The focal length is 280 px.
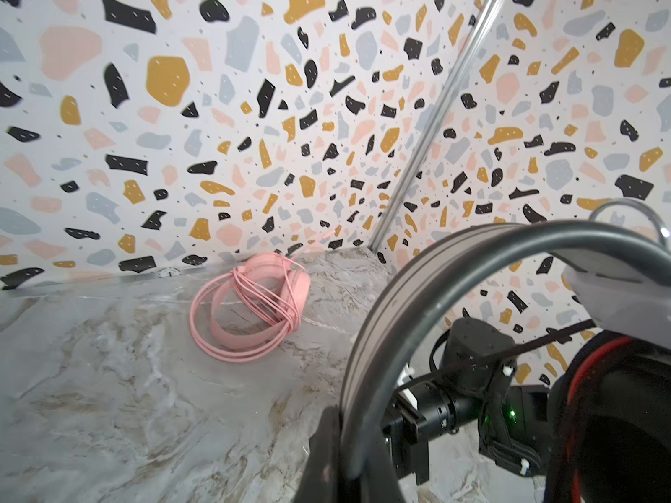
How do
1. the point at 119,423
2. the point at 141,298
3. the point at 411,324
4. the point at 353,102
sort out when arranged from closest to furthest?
the point at 411,324 < the point at 119,423 < the point at 141,298 < the point at 353,102

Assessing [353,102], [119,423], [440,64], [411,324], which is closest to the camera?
[411,324]

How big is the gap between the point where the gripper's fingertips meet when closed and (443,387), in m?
0.27

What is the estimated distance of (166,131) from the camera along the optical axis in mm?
473

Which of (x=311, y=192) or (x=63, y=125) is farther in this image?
(x=311, y=192)

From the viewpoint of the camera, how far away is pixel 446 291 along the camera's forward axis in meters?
0.07

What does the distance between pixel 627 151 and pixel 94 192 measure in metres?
0.95

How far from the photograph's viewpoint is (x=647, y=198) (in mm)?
509

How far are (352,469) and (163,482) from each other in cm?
41.6

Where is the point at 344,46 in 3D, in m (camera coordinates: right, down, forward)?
(0.019, -0.358, 0.546)

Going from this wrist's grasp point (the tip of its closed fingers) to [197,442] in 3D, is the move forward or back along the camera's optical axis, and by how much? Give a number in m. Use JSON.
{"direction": "forward", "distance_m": 0.297}

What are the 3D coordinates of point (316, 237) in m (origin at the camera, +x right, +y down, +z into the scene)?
(-0.051, -0.034, 0.825)

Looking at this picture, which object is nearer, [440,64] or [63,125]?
[63,125]

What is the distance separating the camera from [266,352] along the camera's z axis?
0.51 meters

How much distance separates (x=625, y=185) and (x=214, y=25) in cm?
77.5

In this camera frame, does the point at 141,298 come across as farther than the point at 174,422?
Yes

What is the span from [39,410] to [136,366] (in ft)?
0.33

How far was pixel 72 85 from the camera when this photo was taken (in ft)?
1.27

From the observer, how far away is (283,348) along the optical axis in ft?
1.80

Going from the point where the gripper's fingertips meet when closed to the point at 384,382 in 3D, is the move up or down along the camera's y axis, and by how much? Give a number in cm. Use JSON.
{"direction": "up", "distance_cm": 2.7}

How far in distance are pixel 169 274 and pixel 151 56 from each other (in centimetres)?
36.5

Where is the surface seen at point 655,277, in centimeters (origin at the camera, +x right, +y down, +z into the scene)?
(9.3, 0.7, 7.6)

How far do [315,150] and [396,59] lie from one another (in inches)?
9.88

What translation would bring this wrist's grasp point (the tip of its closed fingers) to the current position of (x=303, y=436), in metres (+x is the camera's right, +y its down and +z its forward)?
(-0.054, 0.219, 0.345)

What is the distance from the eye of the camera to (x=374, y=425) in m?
0.06

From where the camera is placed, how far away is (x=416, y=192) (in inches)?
34.19

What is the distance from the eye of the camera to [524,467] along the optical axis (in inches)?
10.58
